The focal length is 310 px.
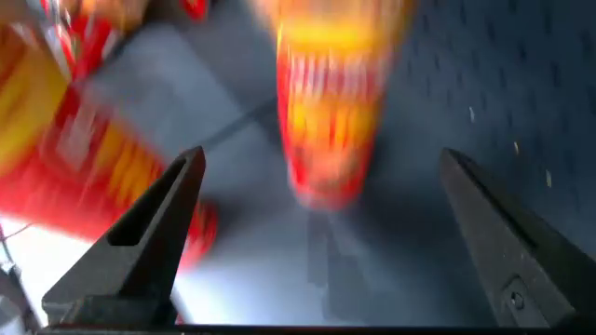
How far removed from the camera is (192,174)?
0.366ft

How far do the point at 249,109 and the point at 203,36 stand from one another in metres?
0.122

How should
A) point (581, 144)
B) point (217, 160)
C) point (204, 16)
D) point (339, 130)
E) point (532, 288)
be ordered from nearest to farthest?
point (532, 288) → point (339, 130) → point (581, 144) → point (217, 160) → point (204, 16)

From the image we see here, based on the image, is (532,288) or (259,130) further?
(259,130)

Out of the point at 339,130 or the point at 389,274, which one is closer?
the point at 339,130

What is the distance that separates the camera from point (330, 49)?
9.2cm

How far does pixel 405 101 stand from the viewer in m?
0.293

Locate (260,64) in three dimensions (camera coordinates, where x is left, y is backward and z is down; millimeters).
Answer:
(39, -328, -113)

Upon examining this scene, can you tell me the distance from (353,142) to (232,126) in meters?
0.179

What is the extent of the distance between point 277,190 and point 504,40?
20.0 cm

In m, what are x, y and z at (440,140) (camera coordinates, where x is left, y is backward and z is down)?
(-0.129, -0.274, -0.027)

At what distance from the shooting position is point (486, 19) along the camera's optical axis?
0.211 m

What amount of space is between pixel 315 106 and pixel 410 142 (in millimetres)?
183

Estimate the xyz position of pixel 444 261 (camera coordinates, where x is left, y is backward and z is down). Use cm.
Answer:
(-11.1, -23.2, 6.8)

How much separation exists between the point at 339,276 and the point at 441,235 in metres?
0.086

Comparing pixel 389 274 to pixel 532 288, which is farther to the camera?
pixel 389 274

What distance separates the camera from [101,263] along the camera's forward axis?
0.074 metres

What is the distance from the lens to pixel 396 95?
0.297 metres

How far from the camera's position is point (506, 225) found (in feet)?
0.276

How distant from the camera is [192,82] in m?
0.323

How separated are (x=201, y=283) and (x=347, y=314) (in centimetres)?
11.2

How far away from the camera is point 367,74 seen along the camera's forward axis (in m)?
0.104

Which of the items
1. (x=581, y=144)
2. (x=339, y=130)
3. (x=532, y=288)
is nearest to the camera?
(x=532, y=288)
